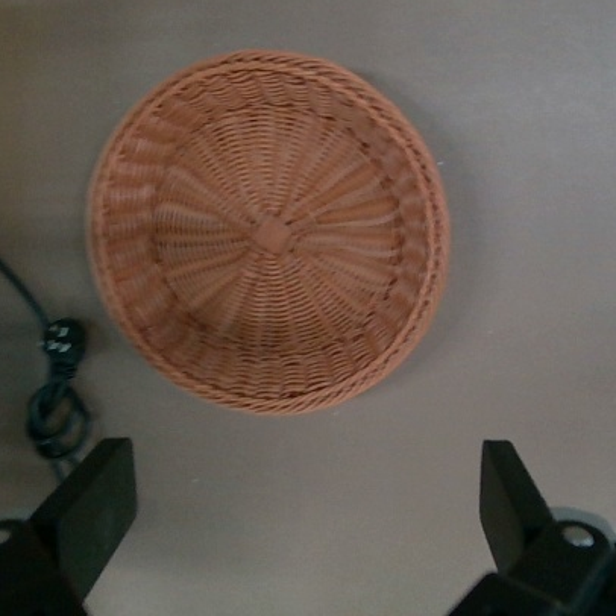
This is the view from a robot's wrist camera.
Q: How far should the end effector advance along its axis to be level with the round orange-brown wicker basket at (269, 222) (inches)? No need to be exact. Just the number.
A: 14
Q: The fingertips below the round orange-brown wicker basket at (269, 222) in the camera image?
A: Yes.
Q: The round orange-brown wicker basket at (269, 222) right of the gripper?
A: No.
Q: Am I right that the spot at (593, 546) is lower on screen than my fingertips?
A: Yes.
